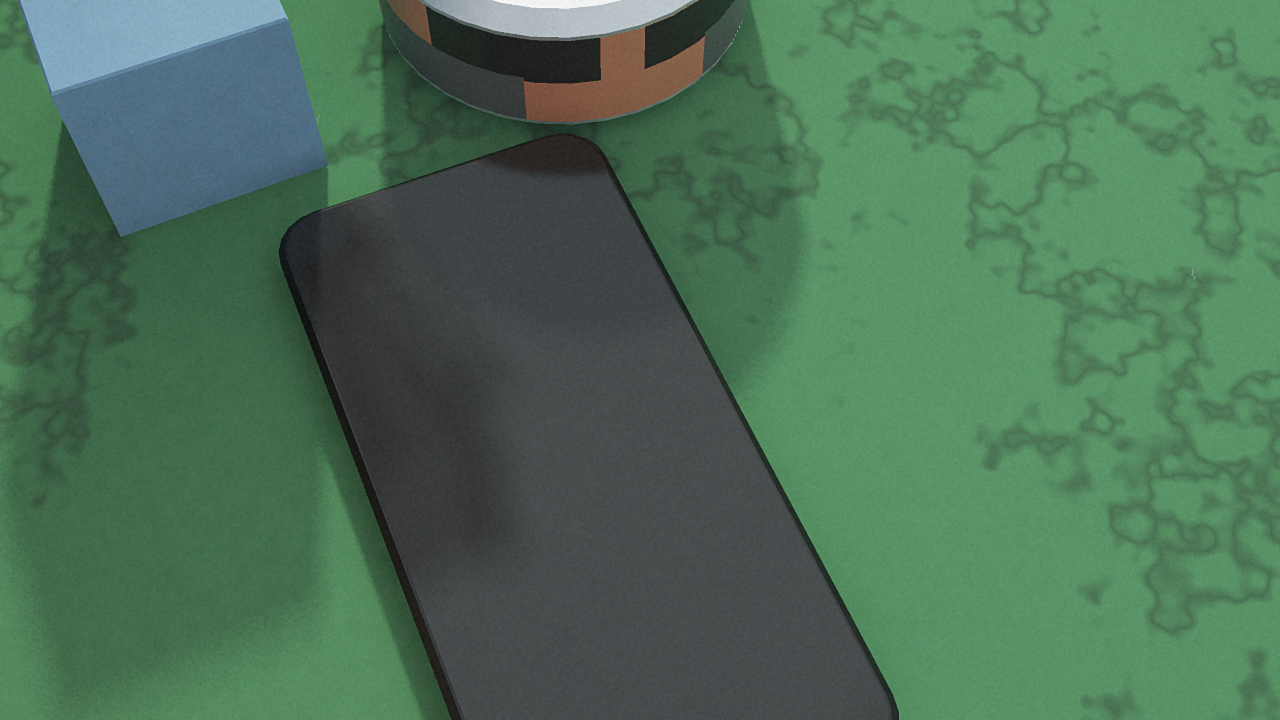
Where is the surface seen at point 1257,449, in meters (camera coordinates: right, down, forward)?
(0.119, 0.017, 0.286)

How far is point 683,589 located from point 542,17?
0.385 ft

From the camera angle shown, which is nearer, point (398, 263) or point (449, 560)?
point (449, 560)

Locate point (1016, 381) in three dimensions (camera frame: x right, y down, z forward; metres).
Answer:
(0.075, 0.004, 0.293)

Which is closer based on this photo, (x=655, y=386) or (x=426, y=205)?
(x=655, y=386)

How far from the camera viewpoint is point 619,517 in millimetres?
268

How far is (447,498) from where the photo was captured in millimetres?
269

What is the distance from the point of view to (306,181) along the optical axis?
12.43 inches

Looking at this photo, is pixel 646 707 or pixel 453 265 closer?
pixel 646 707

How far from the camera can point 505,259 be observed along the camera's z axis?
29.6 cm

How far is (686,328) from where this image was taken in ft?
0.95

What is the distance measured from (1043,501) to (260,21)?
0.569 ft

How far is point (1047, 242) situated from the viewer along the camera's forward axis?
31.0 cm

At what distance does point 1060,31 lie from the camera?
340mm

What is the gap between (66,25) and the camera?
277 mm

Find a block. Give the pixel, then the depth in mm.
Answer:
[176,99], 283 mm

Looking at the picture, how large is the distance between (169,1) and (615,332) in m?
0.11

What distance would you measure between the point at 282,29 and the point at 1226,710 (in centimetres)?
21.2
